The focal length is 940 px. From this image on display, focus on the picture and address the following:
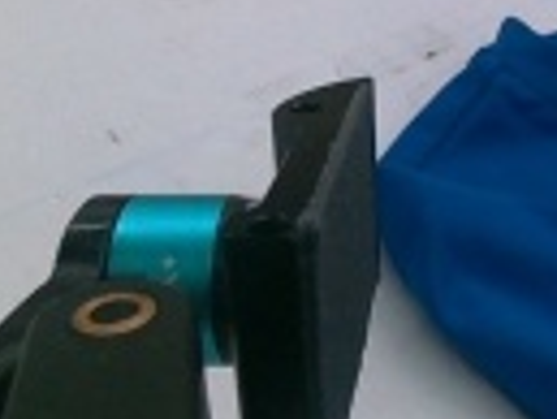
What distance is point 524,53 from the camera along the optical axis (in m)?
0.252

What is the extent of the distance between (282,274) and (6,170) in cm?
18.4

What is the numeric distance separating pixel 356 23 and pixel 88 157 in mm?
93

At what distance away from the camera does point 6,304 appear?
22.2 centimetres

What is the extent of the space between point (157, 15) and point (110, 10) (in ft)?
0.046

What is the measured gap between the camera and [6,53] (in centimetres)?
28.4

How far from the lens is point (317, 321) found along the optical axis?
3.20 inches

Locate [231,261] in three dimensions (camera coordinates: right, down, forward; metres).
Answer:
(-0.003, 0.004, 0.081)

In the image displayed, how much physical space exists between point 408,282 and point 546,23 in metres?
0.125

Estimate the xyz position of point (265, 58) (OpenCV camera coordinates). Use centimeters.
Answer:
(-0.3, -4.5, 28.0)

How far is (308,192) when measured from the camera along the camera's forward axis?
85 millimetres

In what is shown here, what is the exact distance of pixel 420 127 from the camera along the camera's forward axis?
0.248 m

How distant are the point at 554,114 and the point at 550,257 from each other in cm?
5.9

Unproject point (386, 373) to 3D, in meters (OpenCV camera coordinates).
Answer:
(0.024, 0.035, 0.203)

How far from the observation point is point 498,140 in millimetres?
248

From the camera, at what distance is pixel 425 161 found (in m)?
0.244

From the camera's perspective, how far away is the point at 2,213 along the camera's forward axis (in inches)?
9.47
